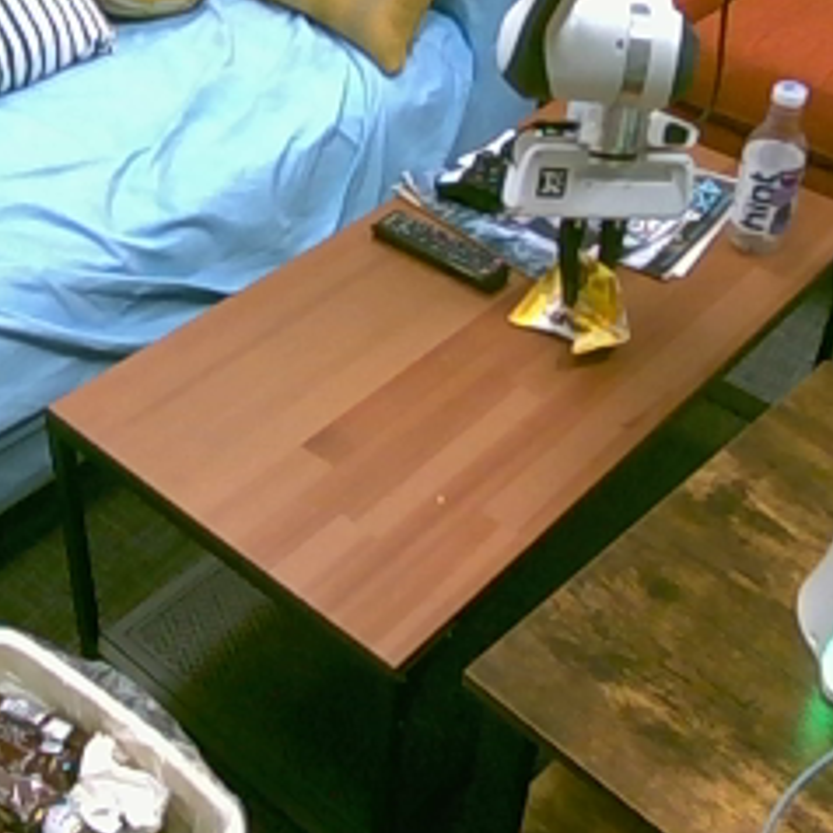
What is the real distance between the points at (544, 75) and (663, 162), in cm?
22.7
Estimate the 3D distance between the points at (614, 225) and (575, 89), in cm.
21.1
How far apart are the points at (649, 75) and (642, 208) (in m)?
0.205
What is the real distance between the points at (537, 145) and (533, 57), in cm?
14.5
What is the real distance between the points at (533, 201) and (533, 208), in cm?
0.7
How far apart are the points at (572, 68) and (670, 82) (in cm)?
9.0
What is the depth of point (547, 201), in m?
1.380
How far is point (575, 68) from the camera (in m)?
1.243
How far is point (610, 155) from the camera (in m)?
1.371
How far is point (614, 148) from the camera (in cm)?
137.1
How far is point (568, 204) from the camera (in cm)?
138.7
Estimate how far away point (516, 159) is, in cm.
137.4
